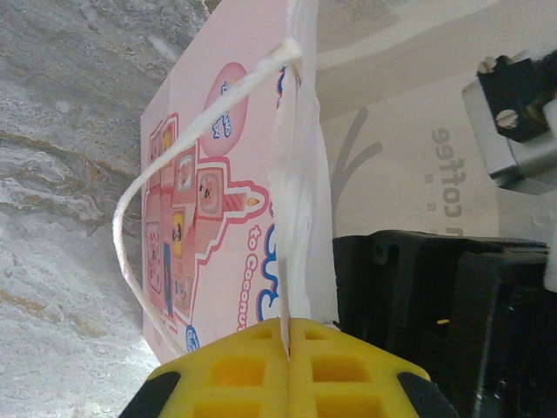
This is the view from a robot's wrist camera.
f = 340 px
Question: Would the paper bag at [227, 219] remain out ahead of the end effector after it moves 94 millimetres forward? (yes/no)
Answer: No

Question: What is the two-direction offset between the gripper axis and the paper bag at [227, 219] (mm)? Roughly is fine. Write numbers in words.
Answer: Left by twenty-four millimetres, up by nine millimetres

